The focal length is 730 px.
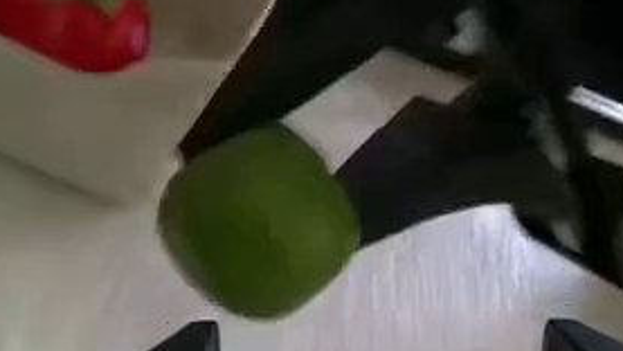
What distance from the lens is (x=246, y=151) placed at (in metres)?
0.153

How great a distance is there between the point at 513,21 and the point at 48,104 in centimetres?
16.9

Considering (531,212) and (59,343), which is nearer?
(531,212)

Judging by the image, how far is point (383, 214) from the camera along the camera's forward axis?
0.191 metres

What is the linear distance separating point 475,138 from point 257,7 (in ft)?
0.603

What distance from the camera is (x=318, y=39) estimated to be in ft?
0.557

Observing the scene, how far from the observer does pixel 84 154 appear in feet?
0.933

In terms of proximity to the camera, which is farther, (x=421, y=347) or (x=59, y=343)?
(x=421, y=347)

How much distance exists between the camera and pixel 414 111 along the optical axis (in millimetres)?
223

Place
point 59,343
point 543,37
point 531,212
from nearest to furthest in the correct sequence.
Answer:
point 543,37 → point 531,212 → point 59,343

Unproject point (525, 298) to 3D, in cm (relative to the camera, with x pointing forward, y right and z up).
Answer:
(38.0, 11.3, -6.5)

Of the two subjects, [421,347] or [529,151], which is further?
[421,347]

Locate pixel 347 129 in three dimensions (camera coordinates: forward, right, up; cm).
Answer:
(41.8, 2.1, 2.6)

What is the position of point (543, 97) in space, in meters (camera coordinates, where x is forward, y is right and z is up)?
(0.193, 0.061, 0.020)

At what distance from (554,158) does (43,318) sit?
0.178 metres

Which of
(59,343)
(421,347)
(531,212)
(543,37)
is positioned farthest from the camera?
(421,347)

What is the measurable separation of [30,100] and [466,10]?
16.3 cm

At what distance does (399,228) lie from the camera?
0.637 feet

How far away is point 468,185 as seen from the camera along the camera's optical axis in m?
0.191

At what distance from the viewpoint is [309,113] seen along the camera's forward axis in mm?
412

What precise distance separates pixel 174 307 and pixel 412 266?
0.130 metres

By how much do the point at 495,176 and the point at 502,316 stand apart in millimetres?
192

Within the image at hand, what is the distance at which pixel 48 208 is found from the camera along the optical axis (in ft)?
0.950
